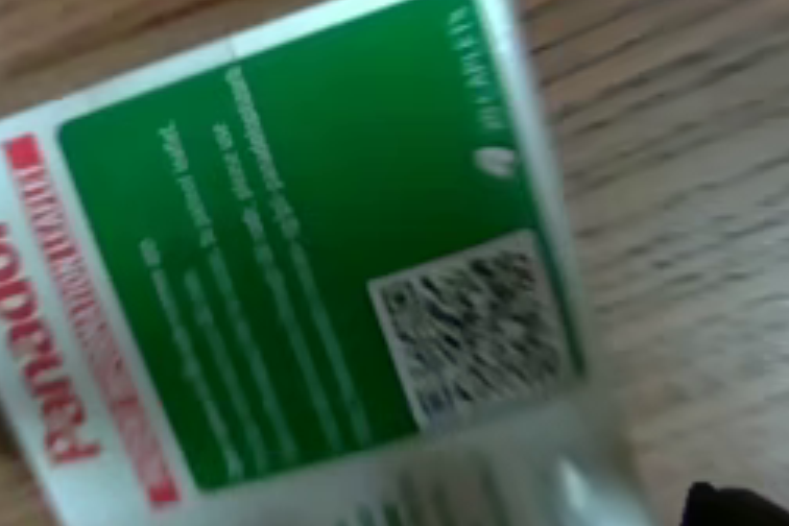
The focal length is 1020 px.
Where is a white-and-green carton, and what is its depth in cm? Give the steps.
Location: (252, 252)
Edges: (48, 497), (589, 328)
Apparent span = sqrt((589 - 48)^2 + (497 - 328)^2) = 567 px
Real span: about 4.8 cm
Depth = focal length * real span / apparent span = 1020 * 4.8 / 567 = 8.6 cm
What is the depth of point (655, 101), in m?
0.11
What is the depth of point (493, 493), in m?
0.09
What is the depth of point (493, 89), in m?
0.08
